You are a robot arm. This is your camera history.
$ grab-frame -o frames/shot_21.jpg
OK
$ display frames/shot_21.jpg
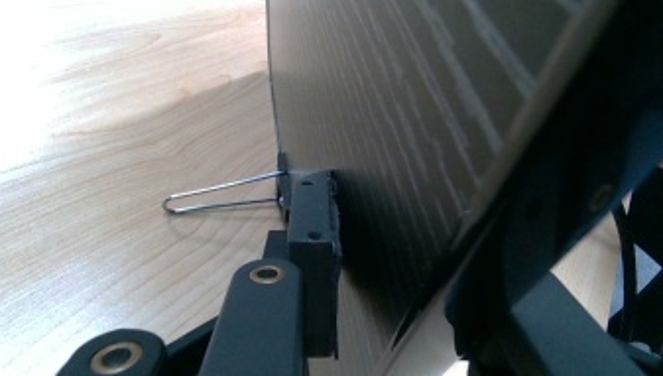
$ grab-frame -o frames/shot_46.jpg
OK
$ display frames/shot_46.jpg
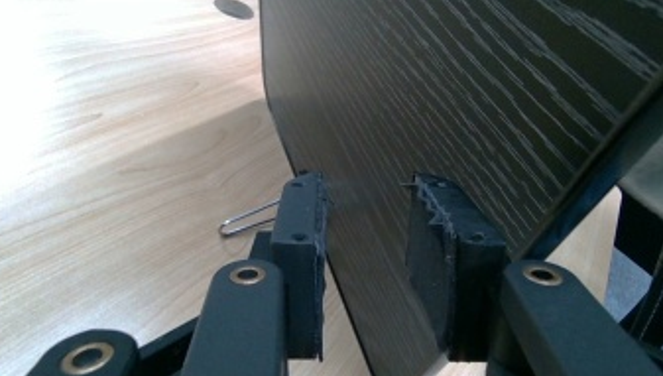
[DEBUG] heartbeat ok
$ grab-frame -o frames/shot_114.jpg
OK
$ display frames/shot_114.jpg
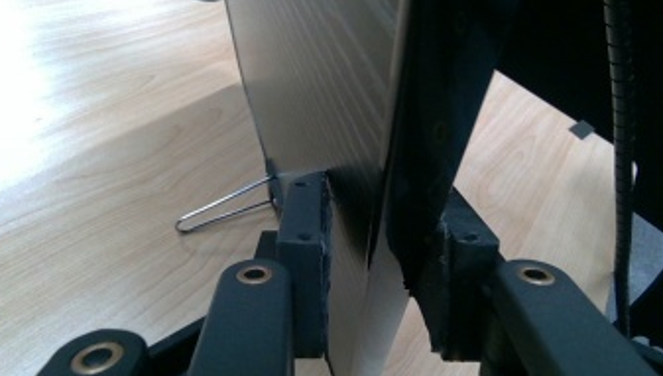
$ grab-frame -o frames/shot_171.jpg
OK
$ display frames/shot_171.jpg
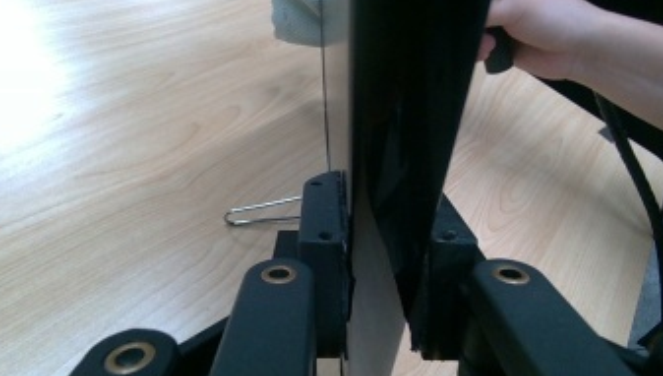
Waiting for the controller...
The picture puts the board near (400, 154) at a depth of 68 millimetres.
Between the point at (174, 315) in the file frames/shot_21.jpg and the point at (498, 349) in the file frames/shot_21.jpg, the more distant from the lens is the point at (174, 315) in the file frames/shot_21.jpg.
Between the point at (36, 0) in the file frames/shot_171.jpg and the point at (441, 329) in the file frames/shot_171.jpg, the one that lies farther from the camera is the point at (36, 0) in the file frames/shot_171.jpg.
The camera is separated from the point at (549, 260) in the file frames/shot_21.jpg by 57 millimetres.
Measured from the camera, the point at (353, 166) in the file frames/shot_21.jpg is 97 millimetres away.
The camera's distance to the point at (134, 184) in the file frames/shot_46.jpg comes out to 290 millimetres.
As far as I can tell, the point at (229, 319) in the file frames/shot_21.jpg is 64 millimetres from the camera.
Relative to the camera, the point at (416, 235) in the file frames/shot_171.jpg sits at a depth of 77 millimetres.
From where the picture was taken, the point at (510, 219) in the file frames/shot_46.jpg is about 92 millimetres away.
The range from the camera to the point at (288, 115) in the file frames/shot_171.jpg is 375 millimetres.
